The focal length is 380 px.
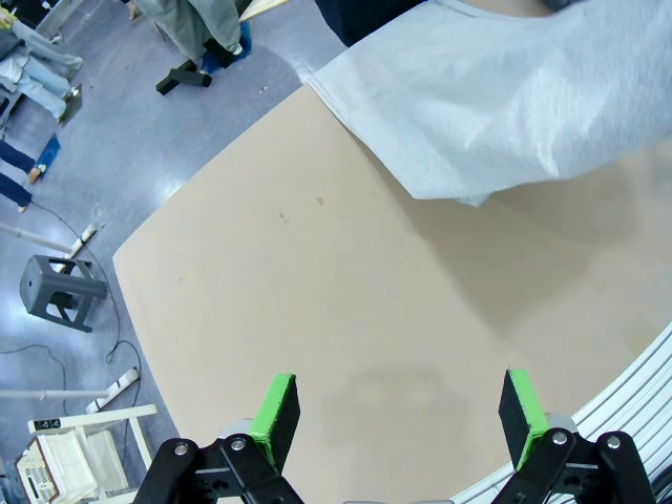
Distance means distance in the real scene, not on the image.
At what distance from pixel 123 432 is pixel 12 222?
7.435 ft

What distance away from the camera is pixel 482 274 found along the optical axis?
0.411 meters

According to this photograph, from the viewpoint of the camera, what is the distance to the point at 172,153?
71.48 inches

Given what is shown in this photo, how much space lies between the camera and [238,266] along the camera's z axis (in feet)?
1.703

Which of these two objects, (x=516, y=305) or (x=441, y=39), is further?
(x=441, y=39)

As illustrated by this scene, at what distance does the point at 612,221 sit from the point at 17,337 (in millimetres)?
3284

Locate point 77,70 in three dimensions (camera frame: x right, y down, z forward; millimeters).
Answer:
(-2327, -1675, 2557)

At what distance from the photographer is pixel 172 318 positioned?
54.1 cm

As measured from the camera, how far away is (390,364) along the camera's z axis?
1.393 feet

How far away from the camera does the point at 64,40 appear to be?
2.979 m

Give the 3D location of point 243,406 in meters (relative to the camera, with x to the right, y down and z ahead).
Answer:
(-0.124, 0.201, 0.473)

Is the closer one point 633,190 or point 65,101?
point 633,190

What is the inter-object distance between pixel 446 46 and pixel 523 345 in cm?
41.8

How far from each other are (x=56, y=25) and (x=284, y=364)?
4882 mm

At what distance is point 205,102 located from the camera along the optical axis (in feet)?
5.982

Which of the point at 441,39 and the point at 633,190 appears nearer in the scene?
the point at 633,190

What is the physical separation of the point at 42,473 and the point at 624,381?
1726mm

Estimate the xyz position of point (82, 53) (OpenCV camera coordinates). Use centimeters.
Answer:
(-238.8, -192.3, 263.5)

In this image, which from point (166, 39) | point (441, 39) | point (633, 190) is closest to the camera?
point (633, 190)

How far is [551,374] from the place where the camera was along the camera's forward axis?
0.361 m

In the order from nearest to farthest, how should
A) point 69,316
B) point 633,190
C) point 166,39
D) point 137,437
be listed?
1. point 633,190
2. point 137,437
3. point 69,316
4. point 166,39

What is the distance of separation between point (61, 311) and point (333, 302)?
1.986 metres

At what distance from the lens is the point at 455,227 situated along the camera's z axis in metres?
0.433
